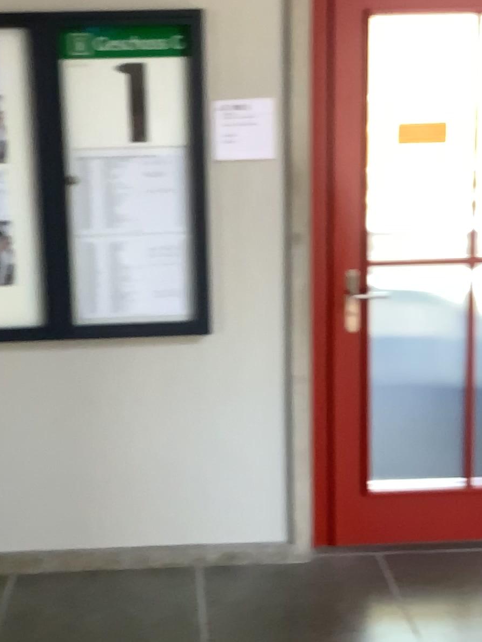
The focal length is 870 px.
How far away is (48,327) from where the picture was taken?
10.2 ft

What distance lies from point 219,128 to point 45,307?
88 centimetres

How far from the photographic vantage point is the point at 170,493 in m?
3.29

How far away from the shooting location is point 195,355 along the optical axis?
3170mm

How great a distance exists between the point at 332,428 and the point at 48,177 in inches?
55.3

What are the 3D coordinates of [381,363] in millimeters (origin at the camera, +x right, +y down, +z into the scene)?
(521, 157, 3294)

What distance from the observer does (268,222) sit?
3.09m

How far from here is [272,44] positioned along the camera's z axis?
2941mm

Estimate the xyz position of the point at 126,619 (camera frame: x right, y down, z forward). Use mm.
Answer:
(-381, 983, 2955)

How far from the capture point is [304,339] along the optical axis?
324 centimetres

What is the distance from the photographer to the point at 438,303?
3241mm

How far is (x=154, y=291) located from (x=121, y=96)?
69 cm

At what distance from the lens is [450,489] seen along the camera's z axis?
344cm

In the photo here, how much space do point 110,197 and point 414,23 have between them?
123 cm

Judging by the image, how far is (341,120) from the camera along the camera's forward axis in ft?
10.1

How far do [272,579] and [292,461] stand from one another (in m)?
0.42

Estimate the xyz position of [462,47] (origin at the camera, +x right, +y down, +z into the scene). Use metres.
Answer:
(0.78, -0.96, 3.06)
